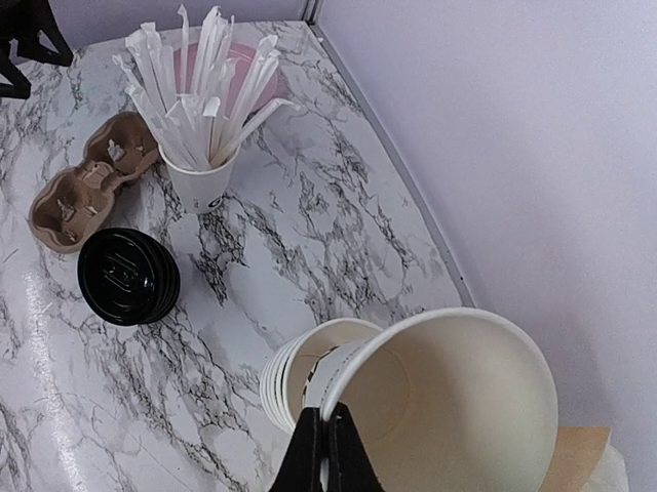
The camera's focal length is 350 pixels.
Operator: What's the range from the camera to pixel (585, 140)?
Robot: 291 millimeters
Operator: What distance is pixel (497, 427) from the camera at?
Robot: 117 millimeters
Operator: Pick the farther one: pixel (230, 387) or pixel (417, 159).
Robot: pixel (417, 159)
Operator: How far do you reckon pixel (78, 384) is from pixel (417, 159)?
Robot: 568 millimeters
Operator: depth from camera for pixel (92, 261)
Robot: 283 millimeters
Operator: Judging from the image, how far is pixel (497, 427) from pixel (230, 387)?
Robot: 308 millimeters
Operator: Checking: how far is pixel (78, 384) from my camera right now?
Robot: 307 millimeters
